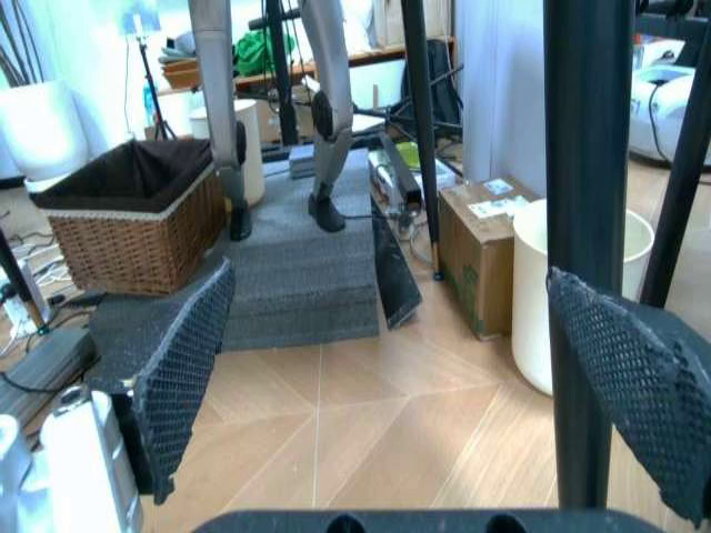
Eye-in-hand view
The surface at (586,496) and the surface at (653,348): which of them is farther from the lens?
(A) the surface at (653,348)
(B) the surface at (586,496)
B
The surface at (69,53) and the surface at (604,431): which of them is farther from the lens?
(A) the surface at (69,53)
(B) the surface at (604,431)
A
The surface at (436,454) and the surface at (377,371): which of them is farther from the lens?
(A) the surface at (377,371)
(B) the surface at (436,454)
A
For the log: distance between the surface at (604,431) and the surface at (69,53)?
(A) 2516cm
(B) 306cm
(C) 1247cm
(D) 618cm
B
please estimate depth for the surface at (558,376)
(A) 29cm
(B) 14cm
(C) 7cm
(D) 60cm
A
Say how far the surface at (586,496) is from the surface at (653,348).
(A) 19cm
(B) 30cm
B
